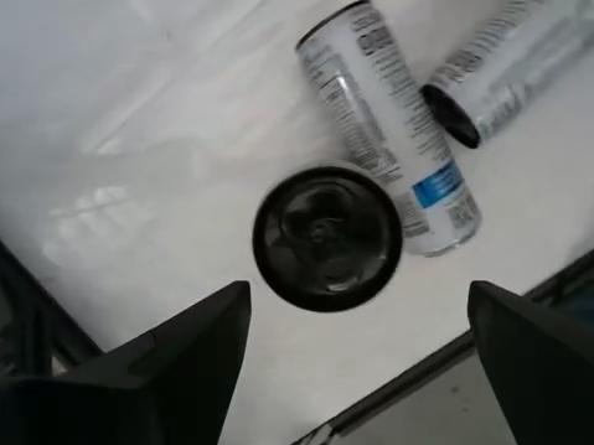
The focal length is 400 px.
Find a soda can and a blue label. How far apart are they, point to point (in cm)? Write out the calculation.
Soda can: at (363, 84), depth ≈ 22.4 cm
Blue label: at (442, 184), depth ≈ 23.7 cm
Gap across the image ≈ 7.2 cm
Depth gap = 23.7 - 22.4 = 1.3 cm
Distance = sqrt(gap across the image^2 + depth gap^2) = sqrt(7.2^2 + 1.3^2) = 7.3 cm
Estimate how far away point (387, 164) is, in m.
0.237
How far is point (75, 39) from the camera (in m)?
0.263
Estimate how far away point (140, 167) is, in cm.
28.1
